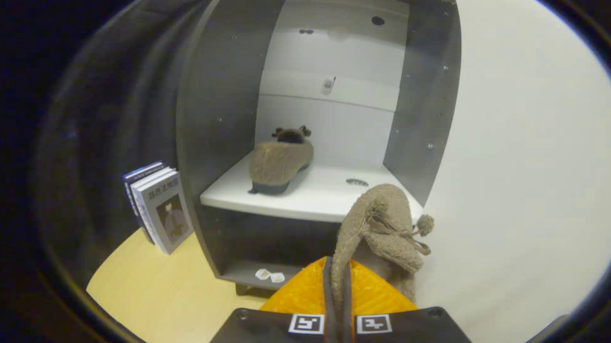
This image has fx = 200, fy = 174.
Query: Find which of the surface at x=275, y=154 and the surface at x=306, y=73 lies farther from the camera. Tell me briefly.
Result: Looks like the surface at x=306, y=73.
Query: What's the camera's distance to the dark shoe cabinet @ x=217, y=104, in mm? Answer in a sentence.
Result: It's 280 millimeters away.
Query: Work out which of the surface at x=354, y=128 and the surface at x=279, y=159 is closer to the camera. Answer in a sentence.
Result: It looks like the surface at x=279, y=159 is nearer.
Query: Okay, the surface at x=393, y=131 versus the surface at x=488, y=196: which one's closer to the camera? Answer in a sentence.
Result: The closer one is the surface at x=488, y=196.
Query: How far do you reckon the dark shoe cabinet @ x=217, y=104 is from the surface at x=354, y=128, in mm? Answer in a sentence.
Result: I'd say 337 millimeters.
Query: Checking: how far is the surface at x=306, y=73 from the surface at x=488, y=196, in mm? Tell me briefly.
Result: Estimated: 480 millimeters.
